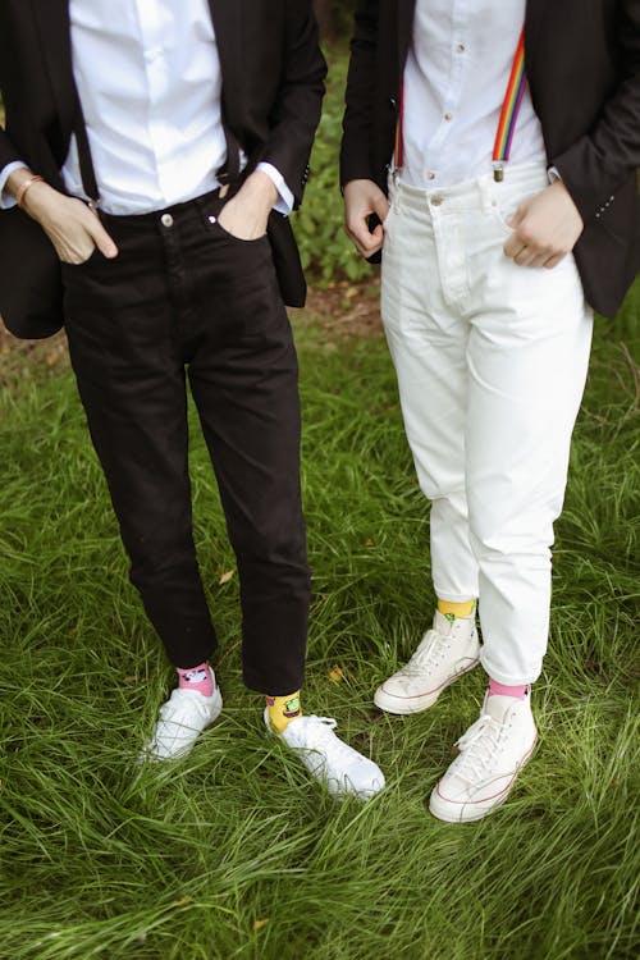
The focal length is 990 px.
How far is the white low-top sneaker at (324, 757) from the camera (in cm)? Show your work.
Edges: (295, 717), (371, 797)
Physical span parallel to the image plane ~ 25.8 cm
Span in the image = sqrt((371 - 295)**2 + (797 - 717)**2) = 110 px
Depth = focal length * physical span / span in the image = 990 * 25.8 / 110 = 232.2 cm
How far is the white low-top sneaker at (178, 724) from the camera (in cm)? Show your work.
Edges: (216, 688), (166, 760)
Physical span parallel to the image plane ~ 21.8 cm
Span in the image = sqrt((216 - 166)**2 + (760 - 688)**2) = 88 px
Depth = focal length * physical span / span in the image = 990 * 21.8 / 88 = 245.2 cm
